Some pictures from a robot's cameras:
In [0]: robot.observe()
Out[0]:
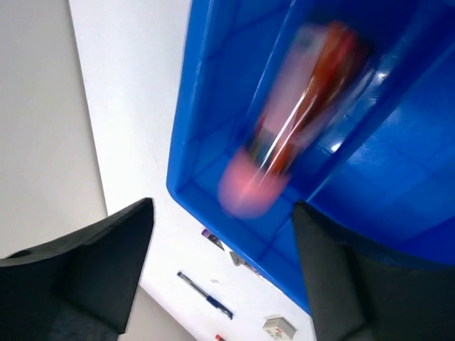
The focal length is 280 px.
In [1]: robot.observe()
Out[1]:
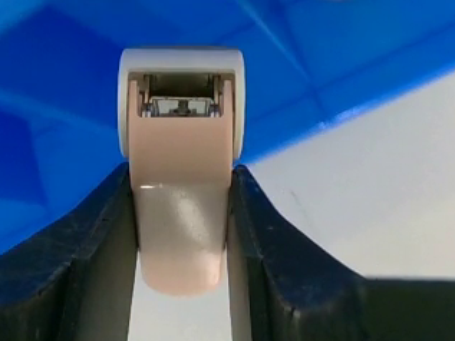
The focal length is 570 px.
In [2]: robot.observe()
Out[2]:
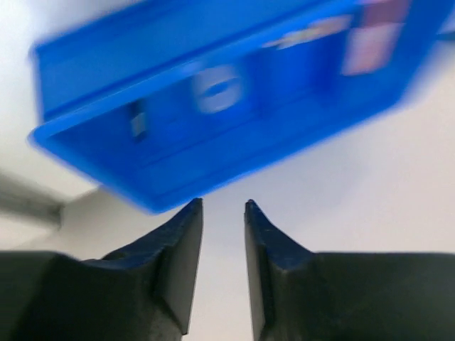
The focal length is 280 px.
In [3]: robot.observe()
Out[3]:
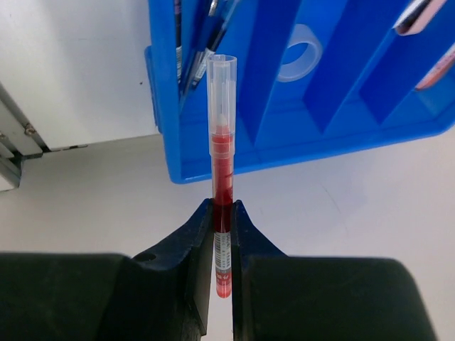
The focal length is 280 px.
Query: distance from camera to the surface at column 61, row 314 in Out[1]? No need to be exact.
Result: The distance from the camera to the surface at column 61, row 314 in Out[1] comes out to 69 mm.
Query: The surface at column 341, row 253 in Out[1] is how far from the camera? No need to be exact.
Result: From the lens, the surface at column 341, row 253 in Out[1] is about 350 mm away.
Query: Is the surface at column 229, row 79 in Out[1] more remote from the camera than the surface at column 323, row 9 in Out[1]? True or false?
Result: false
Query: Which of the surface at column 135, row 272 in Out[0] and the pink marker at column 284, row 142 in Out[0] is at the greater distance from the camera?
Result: Measured from the camera, the farther of the surface at column 135, row 272 in Out[0] and the pink marker at column 284, row 142 in Out[0] is the pink marker at column 284, row 142 in Out[0].
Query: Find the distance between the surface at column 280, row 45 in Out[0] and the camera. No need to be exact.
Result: From where the picture was taken, the surface at column 280, row 45 in Out[0] is about 183 mm away.
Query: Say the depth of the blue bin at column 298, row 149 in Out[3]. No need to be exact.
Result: Looking through the camera, the blue bin at column 298, row 149 in Out[3] is about 299 mm away.
